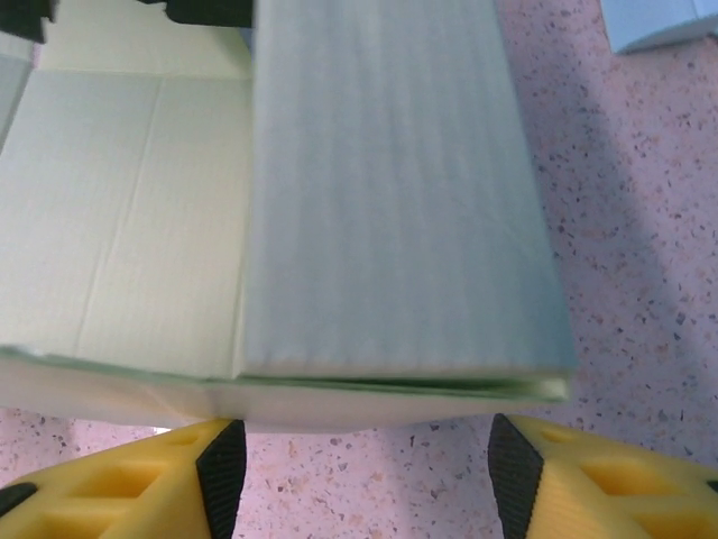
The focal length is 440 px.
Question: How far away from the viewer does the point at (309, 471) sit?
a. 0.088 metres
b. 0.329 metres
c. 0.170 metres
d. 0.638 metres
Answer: c.

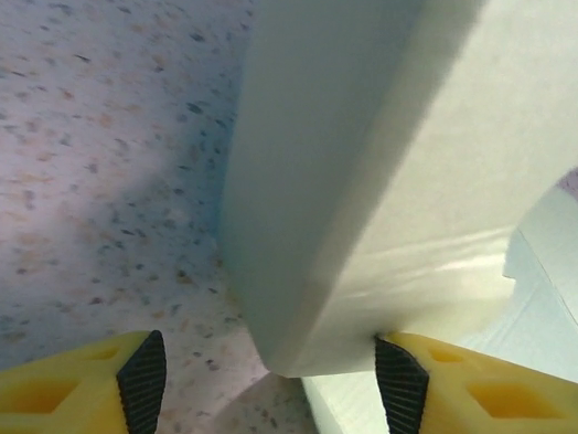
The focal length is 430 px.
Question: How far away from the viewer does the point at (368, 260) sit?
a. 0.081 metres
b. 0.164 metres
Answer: a.

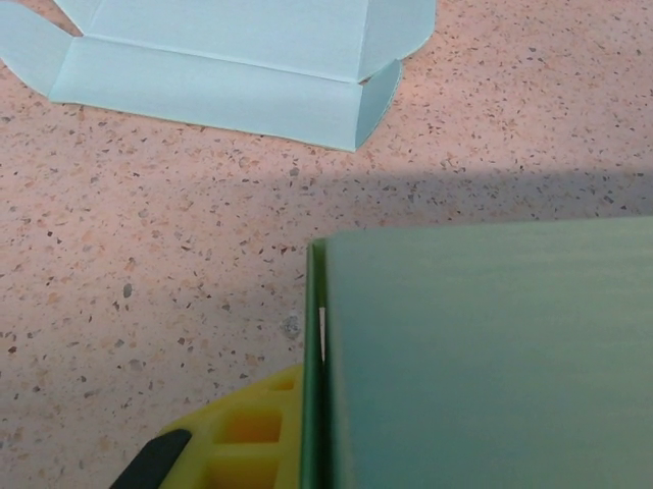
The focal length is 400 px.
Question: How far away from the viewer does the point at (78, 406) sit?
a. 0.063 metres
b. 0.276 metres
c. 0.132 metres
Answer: c.

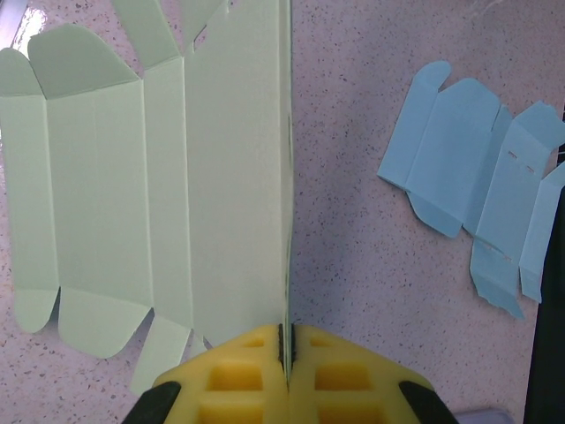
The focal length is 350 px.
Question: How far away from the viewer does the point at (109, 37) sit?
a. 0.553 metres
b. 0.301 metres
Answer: b.

